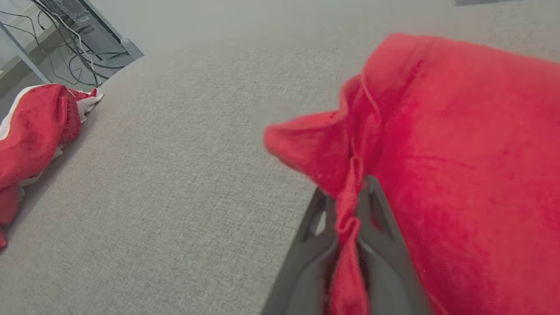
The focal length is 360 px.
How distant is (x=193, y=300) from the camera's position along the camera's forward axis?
200mm

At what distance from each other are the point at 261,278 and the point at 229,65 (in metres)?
0.256

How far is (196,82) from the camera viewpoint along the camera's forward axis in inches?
15.22

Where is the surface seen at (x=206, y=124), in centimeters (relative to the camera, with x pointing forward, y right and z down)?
(31.4, -6.1, -2.8)

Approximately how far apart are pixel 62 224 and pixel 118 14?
0.823m

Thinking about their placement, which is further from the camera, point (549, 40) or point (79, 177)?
point (79, 177)

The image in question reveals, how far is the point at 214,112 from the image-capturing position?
1.059 ft

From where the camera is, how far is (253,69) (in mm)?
356

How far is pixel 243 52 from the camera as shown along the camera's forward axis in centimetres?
39.8

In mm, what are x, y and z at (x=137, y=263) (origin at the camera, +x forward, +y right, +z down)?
(239, -85, 64)

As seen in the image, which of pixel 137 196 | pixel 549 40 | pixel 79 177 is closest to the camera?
pixel 549 40

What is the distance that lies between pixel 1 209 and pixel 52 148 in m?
0.066

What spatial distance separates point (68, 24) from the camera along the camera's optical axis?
1.480m

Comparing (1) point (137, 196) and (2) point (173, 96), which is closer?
(1) point (137, 196)

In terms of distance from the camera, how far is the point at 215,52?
16.96 inches

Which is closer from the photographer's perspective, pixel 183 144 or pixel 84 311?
pixel 84 311

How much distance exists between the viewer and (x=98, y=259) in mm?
260

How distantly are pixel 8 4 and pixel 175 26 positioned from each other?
113.9 cm

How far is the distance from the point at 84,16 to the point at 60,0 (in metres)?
0.092

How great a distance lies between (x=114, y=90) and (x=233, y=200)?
1.058ft

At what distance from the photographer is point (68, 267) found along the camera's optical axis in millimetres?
271

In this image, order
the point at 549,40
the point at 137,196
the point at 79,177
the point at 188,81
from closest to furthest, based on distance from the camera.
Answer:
the point at 549,40
the point at 137,196
the point at 79,177
the point at 188,81

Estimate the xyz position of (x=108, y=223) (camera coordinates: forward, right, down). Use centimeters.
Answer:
(28.1, -12.0, 4.6)
